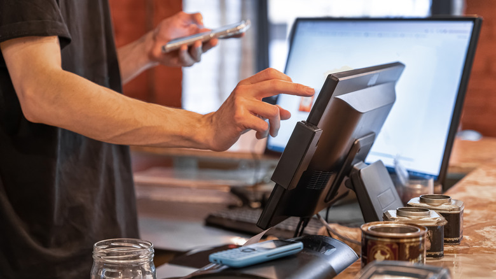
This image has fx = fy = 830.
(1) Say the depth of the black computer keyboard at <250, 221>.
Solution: 200.1 centimetres
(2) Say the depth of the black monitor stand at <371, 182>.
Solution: 134.1 centimetres
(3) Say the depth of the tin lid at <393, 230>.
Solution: 108.0 centimetres
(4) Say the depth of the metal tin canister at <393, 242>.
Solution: 103.4 centimetres
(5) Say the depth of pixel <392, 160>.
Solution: 162.6 centimetres
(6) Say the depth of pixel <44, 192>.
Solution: 155.5 centimetres
